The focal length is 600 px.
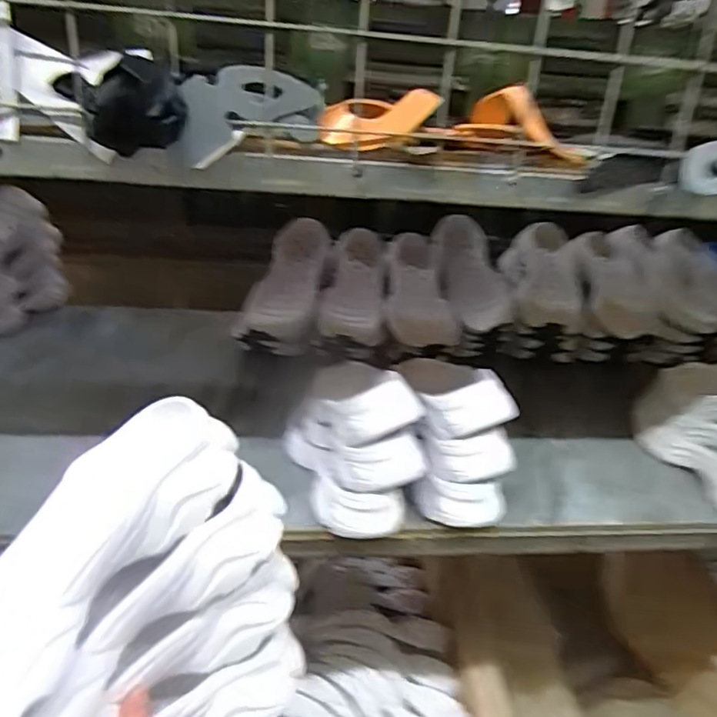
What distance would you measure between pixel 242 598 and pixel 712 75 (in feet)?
1.758

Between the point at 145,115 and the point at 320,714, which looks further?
the point at 320,714

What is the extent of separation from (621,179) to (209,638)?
0.479 metres

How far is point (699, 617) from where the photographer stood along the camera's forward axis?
1.132 m

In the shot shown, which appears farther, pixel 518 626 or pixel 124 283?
pixel 124 283

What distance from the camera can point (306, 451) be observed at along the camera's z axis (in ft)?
2.433

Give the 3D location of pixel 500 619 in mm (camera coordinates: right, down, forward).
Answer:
(282, 520, 1195)

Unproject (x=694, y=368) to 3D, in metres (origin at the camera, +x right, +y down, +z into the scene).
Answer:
(0.496, 0.014, 0.886)

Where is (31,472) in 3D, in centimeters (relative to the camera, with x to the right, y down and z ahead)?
(-38.5, 13.4, 70.6)

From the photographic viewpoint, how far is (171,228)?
2045mm

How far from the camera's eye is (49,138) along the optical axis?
44.7cm

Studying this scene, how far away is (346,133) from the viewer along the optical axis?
469 millimetres

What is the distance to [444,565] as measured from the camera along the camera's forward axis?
1283mm

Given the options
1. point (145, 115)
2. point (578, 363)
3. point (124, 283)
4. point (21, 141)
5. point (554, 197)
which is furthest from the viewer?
point (124, 283)

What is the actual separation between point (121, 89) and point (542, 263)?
917 millimetres

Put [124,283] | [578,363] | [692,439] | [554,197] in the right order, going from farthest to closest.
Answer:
1. [124,283]
2. [578,363]
3. [692,439]
4. [554,197]

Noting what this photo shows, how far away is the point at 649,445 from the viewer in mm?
836

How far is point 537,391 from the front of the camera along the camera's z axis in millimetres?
1103

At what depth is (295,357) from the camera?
990 millimetres

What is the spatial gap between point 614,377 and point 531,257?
273mm

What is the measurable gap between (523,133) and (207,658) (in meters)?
0.454

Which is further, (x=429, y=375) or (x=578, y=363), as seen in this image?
(x=578, y=363)

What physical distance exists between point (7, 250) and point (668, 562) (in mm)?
1375
